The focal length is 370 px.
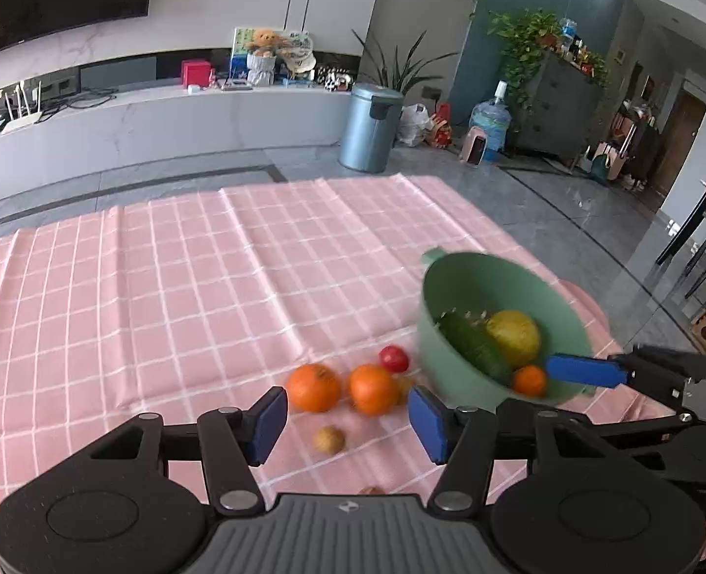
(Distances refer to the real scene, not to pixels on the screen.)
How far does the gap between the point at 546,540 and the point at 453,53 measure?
2572 millimetres

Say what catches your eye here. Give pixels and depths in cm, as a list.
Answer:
- red tomato (394,359): 33.6 cm
- small brown fruit (329,440): 26.0 cm
- green colander (444,293): 39.3 cm

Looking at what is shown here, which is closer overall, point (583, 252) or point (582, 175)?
point (583, 252)

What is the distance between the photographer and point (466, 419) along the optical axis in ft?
0.34

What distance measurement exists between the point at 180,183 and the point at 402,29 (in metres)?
1.58

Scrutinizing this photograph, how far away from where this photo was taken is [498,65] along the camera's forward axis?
7.388ft

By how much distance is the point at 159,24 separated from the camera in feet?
3.92

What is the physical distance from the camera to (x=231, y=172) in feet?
4.81

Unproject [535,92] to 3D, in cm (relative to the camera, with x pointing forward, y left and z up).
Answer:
(219.5, -135.2, 146.2)

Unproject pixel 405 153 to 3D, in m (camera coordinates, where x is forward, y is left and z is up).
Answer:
(2.028, -0.308, 0.783)

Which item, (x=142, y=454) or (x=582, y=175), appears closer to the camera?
(x=142, y=454)

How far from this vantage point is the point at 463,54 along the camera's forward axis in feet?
6.84

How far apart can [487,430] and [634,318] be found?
175.1cm

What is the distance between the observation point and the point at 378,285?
44.1 centimetres

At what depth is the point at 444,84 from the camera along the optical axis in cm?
222.3

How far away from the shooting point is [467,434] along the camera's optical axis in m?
0.09

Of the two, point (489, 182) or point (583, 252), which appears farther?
point (489, 182)

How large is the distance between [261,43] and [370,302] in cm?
167.5
